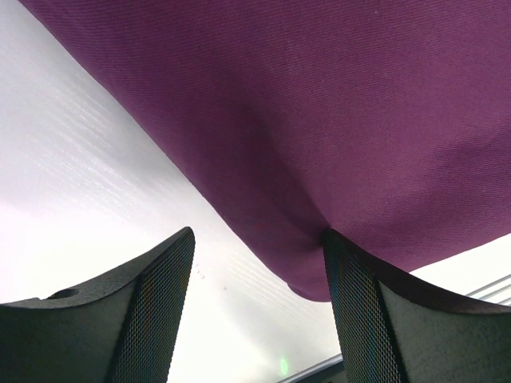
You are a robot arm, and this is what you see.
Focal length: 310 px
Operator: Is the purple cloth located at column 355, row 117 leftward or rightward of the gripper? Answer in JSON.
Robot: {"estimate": "right"}
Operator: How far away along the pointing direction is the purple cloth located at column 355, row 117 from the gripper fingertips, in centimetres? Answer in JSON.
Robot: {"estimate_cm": 1.8}
